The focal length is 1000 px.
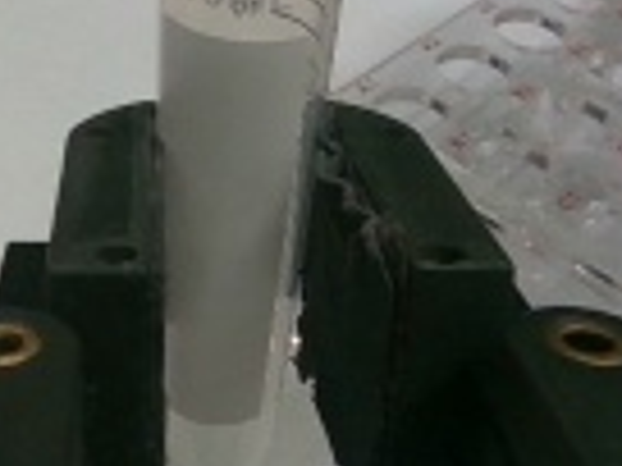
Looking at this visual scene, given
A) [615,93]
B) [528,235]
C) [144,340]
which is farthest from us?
[615,93]

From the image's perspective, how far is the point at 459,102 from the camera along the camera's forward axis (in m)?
0.219

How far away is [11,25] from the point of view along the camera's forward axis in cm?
33.4

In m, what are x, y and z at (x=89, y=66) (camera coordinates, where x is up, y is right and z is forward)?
(0.056, -0.074, 0.323)

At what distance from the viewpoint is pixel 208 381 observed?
10.7 centimetres

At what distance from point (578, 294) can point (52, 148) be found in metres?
0.164

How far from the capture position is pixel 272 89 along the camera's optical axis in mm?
82

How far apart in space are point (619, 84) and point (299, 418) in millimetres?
105

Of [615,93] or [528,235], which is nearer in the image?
[528,235]

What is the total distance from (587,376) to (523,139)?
147 mm

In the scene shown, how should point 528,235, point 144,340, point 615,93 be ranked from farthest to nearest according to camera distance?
point 615,93 → point 528,235 → point 144,340

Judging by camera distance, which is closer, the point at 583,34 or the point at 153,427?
the point at 153,427

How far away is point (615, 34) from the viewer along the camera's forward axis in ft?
0.803

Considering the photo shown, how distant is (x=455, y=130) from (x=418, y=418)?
0.136 m

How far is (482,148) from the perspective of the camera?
210 mm

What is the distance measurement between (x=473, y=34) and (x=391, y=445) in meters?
0.171

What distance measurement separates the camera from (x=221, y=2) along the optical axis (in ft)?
0.251

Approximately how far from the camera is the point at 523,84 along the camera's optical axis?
0.749 feet

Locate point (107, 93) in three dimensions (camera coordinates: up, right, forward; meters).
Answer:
(0.045, -0.066, 0.315)

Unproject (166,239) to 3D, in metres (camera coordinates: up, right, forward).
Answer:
(-0.001, -0.014, 0.094)

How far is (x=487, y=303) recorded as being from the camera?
0.257 feet
